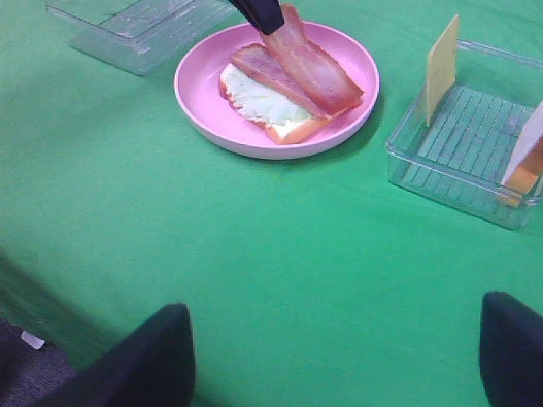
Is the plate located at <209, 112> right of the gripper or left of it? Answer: Left.
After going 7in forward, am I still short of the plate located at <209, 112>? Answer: Yes.
